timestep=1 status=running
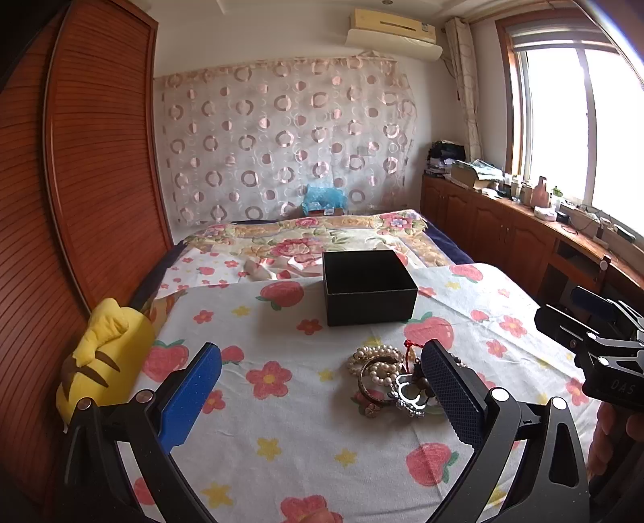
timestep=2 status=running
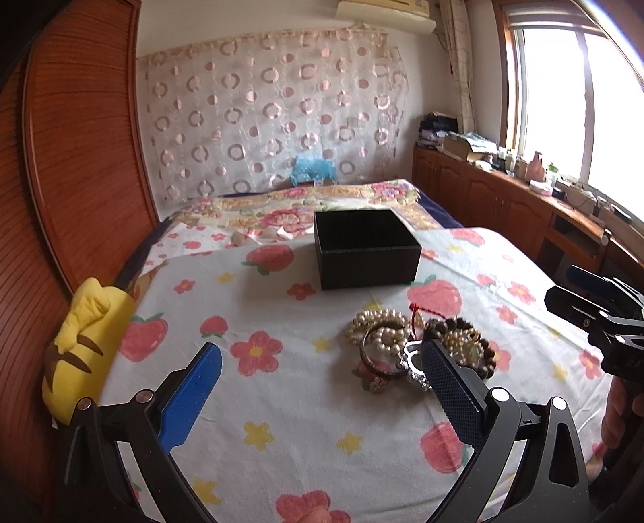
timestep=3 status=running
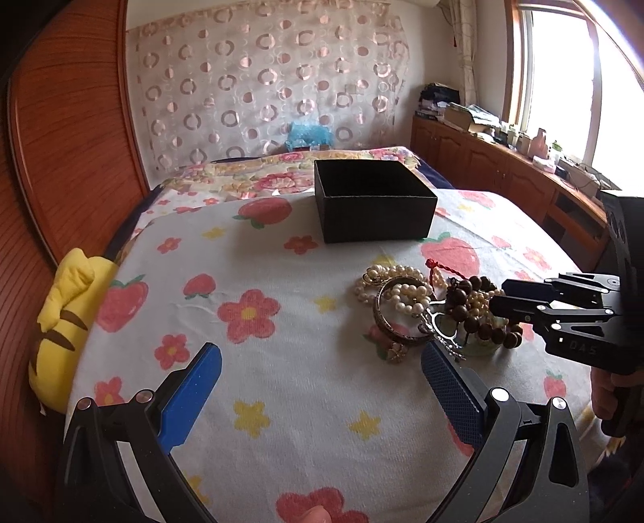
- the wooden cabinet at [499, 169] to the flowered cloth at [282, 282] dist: 156 centimeters
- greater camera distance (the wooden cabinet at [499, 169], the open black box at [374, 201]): The wooden cabinet
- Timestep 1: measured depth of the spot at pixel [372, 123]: 180 centimeters
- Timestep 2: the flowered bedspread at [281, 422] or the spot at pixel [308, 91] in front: The flowered bedspread at [281, 422]
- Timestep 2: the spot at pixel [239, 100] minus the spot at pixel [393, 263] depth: 123 centimeters
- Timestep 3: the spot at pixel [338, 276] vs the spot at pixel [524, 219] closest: The spot at pixel [338, 276]
